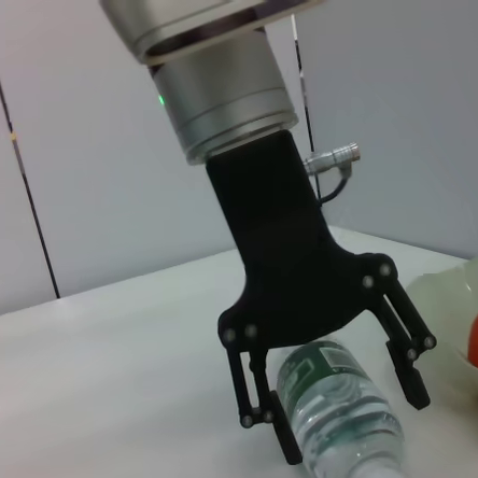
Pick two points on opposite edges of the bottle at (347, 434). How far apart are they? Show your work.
Real size ≈ 5.5 cm
Opposite edges: (302, 452), (396, 417)
Size in pixels = sqrt((396 - 302)^2 + (452 - 417)^2) = 100 px
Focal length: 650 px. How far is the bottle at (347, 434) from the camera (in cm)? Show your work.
Distance from the camera = focal length * real size / size in pixels = 650 * 5.5 / 100 = 35.8 cm
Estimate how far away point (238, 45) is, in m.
0.29
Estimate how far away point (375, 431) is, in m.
0.35
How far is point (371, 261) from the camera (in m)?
0.32
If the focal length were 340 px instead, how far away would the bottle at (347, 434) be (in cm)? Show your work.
Distance from the camera = focal length * real size / size in pixels = 340 * 5.5 / 100 = 18.7 cm
